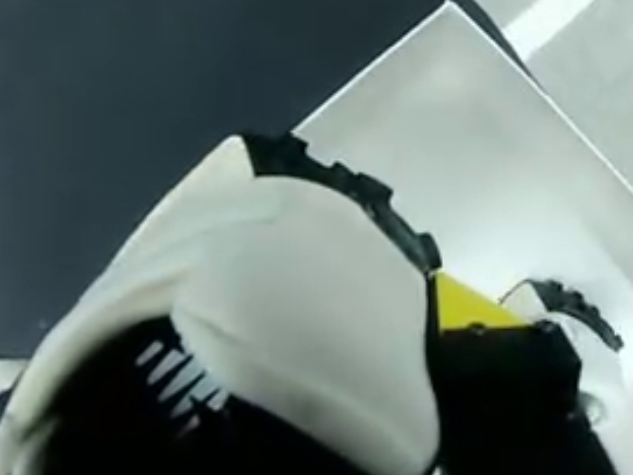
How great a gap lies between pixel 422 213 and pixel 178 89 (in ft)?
0.68

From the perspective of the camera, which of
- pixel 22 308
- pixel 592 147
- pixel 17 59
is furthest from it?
pixel 22 308

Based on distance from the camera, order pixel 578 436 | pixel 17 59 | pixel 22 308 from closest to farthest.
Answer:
pixel 578 436, pixel 17 59, pixel 22 308

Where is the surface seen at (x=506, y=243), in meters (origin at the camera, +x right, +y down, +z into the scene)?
(0.127, 0.008, 0.318)

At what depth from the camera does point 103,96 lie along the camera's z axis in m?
0.38

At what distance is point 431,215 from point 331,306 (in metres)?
0.25

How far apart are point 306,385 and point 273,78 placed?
0.977 ft

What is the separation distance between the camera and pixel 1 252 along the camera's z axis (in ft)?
1.50

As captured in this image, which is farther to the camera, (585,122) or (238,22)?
(585,122)

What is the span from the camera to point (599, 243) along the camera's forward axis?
299 millimetres

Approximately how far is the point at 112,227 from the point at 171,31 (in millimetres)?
172

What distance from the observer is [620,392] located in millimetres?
211

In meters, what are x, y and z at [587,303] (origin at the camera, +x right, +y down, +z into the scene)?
(0.186, 0.057, 0.309)

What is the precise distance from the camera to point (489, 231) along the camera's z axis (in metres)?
0.32

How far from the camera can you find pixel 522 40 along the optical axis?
3.120 feet

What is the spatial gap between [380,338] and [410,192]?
0.820ft

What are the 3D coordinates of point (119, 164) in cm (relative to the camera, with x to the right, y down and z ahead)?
(-16.7, -5.2, 38.8)

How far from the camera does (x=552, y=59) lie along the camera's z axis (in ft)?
3.09

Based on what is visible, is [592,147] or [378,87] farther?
[378,87]

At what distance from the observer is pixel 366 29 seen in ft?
1.03

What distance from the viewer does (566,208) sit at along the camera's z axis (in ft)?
0.99

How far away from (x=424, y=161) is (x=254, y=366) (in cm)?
26.7

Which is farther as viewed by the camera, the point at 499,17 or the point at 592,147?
the point at 499,17
